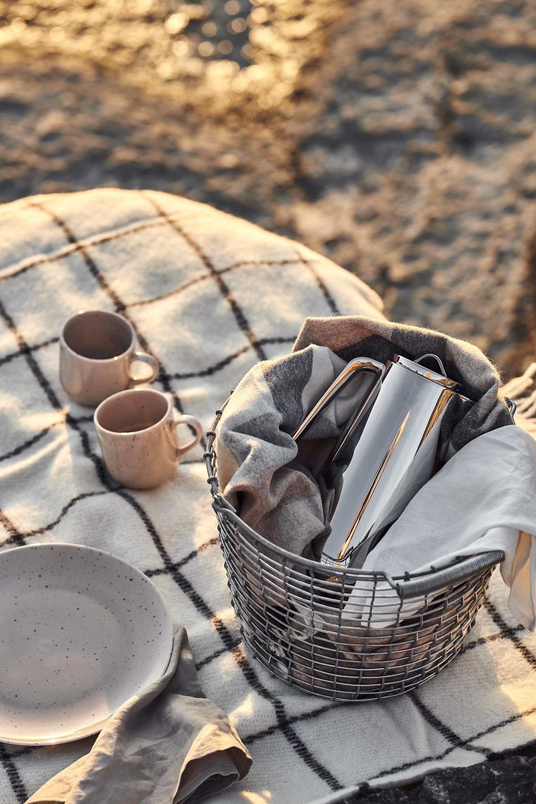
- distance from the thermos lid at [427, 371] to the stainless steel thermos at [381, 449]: 0.09 m
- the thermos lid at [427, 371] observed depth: 1.21 m
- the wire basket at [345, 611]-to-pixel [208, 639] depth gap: 0.22 m
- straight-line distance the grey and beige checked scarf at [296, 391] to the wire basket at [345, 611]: 0.26 m
